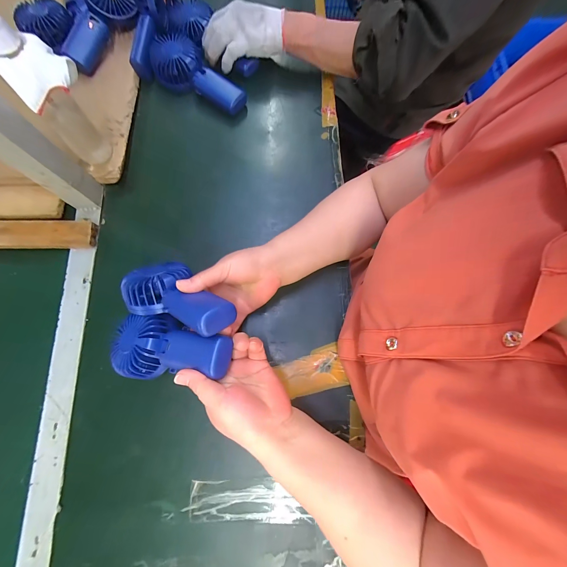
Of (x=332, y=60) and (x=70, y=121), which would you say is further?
(x=332, y=60)

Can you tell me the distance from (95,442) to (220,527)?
0.196 m

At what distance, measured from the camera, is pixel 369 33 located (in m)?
0.405

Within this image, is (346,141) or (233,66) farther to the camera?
(346,141)

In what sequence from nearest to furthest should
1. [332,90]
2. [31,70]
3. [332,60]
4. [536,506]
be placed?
[536,506] < [31,70] < [332,60] < [332,90]

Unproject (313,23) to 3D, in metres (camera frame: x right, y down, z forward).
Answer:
(0.051, -0.443, 0.438)

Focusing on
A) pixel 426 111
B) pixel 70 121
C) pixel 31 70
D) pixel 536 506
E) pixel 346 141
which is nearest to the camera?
pixel 536 506

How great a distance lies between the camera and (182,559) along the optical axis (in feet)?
1.031

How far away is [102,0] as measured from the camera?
466 mm

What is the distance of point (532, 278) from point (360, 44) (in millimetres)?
445

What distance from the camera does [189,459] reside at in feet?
1.121

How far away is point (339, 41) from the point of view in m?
0.437

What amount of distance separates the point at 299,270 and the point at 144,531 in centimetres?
37.6

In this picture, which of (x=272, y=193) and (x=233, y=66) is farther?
(x=233, y=66)

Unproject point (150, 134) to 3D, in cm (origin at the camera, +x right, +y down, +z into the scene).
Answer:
(-24.4, -27.3, 47.1)

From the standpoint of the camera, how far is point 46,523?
1.061 ft

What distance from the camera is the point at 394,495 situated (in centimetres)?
25.1

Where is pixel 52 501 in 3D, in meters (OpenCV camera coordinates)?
(-0.295, 0.278, 0.329)

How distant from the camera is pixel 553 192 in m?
0.157

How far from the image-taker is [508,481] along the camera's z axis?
15.1cm

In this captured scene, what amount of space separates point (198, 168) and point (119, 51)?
0.912 ft

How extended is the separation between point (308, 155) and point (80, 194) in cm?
36.3

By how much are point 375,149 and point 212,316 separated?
0.775 meters
